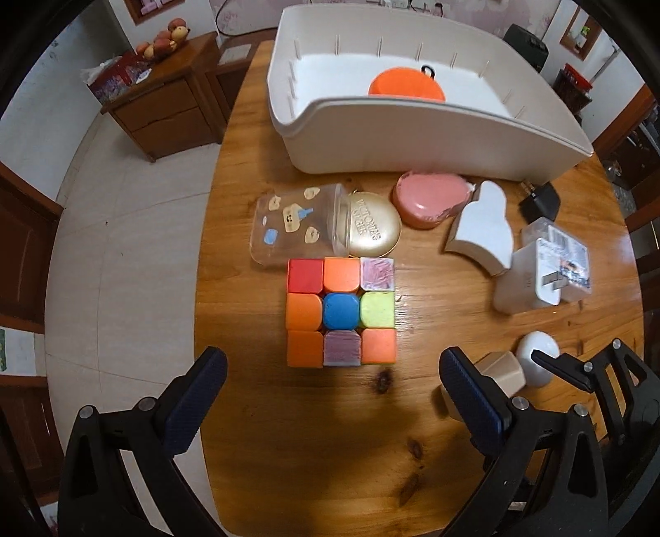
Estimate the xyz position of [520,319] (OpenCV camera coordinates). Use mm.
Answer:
(166, 38, 173)

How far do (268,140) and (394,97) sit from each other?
13.9cm

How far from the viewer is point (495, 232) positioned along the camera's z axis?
0.550 ft

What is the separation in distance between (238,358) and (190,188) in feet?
3.456

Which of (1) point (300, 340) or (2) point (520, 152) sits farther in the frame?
(2) point (520, 152)

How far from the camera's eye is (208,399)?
3.28 inches

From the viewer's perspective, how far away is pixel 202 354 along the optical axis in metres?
0.091

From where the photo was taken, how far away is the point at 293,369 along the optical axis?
166 mm

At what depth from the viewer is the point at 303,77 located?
0.237 metres

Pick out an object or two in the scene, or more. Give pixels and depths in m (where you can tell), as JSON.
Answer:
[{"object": "brown wooden cabinet", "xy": [164, 111], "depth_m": 0.719}, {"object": "white wall", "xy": [49, 83]}]

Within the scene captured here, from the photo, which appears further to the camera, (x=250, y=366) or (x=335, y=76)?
(x=335, y=76)

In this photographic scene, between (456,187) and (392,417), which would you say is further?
(456,187)

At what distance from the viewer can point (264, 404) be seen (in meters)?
0.159

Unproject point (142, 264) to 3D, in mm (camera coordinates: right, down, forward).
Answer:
(-805, -51, 870)

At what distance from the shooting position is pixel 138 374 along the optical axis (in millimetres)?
768

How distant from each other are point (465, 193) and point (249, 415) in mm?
245

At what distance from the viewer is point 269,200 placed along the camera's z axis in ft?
0.535
